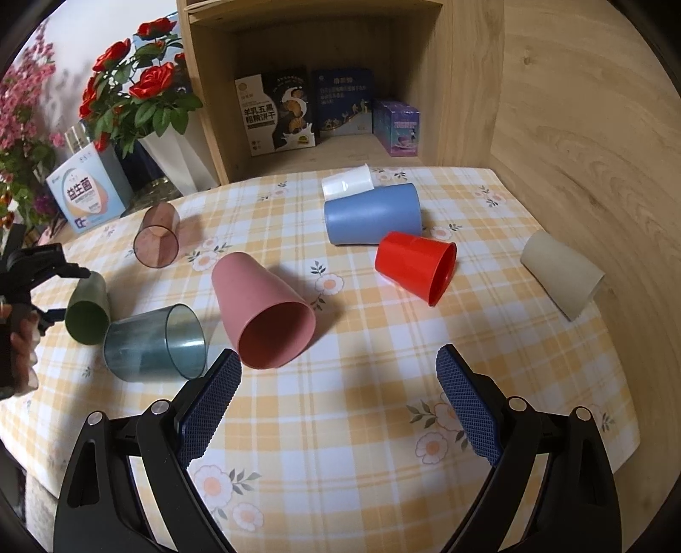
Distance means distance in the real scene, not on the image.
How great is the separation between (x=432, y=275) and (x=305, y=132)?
1.791 ft

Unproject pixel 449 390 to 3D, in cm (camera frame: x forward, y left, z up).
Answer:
(9.5, -4.6, -4.4)

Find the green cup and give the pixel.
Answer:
(87, 313)

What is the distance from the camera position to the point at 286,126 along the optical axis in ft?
1.841

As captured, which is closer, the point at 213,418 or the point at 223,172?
the point at 213,418

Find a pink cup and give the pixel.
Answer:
(264,311)

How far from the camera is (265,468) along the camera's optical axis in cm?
16.3

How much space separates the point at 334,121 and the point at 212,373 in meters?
0.717

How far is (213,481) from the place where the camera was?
15.2 centimetres

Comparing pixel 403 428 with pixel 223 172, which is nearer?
pixel 403 428

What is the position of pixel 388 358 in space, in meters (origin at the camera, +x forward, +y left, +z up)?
(0.221, -0.046, -0.067)

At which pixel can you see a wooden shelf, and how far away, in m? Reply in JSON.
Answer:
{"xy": [341, 145], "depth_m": 0.607}

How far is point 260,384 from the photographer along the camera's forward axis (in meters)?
0.212

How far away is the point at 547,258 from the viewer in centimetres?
22.9

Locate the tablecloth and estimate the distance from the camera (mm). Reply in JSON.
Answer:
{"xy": [362, 383], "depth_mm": 208}

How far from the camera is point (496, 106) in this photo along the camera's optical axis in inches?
13.93

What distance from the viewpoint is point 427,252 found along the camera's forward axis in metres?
0.222

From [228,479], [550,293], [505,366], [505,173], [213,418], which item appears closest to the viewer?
[213,418]

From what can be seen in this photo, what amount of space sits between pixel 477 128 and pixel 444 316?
1.336 feet

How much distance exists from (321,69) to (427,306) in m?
0.646

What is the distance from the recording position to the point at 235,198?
42.2 cm
